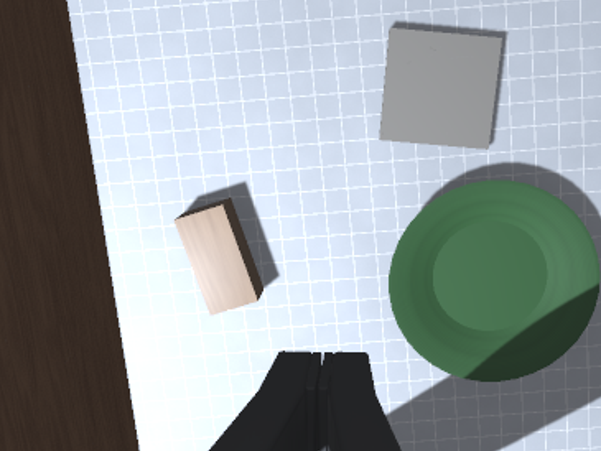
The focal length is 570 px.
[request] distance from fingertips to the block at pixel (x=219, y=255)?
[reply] 0.274 m
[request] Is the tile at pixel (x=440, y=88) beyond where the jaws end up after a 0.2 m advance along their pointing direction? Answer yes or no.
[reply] yes
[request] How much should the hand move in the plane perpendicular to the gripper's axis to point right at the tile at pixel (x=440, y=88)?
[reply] 0.063 m right, 0.074 m up
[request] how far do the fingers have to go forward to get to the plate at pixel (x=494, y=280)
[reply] 0.275 m
